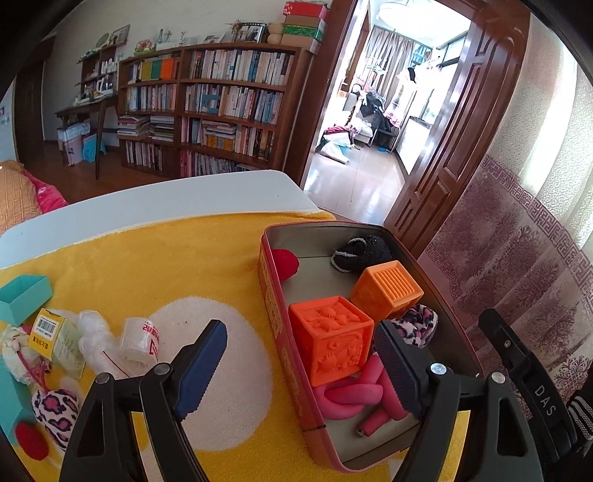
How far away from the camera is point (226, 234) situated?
0.308 m

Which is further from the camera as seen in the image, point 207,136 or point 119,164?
point 119,164

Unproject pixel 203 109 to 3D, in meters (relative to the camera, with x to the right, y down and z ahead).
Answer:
(-0.658, -1.038, 1.204)

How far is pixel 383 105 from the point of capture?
3.466 metres

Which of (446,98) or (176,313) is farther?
(446,98)

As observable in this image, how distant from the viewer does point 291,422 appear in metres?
0.162

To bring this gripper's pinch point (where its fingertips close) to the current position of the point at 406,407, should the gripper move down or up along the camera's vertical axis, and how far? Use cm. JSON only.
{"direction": "down", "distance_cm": 2.1}

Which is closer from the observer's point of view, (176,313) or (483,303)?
(176,313)

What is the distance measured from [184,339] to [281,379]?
10.2 cm

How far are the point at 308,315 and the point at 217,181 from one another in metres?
0.365

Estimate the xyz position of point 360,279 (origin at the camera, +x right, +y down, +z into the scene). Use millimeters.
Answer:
(67, 21, 245)

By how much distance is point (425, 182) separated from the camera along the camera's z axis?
114.7 centimetres

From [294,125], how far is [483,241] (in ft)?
4.188

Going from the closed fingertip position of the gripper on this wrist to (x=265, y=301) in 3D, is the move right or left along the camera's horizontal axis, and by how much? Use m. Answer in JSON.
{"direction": "left", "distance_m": 0.037}

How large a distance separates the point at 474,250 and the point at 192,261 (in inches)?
32.21

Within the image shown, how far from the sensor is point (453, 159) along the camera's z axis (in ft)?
2.844

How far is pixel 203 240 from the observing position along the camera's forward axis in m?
0.291

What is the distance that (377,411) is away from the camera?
0.163 meters

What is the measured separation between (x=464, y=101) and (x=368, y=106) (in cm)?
335.8

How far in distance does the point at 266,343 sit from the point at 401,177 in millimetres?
3551

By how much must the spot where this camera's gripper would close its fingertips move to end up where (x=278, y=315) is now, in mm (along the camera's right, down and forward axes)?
(-18, 13, 64)

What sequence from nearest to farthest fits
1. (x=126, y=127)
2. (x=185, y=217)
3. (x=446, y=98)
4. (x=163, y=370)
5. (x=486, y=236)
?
1. (x=163, y=370)
2. (x=185, y=217)
3. (x=486, y=236)
4. (x=446, y=98)
5. (x=126, y=127)

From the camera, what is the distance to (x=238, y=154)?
138.3cm

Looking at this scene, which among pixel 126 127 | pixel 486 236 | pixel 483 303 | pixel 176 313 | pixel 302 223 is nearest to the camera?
pixel 176 313

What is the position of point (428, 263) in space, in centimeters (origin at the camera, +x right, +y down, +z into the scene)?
(50.9, 0.9, 79.9)

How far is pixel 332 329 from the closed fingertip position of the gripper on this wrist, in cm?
4.1

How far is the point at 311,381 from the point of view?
0.162 m
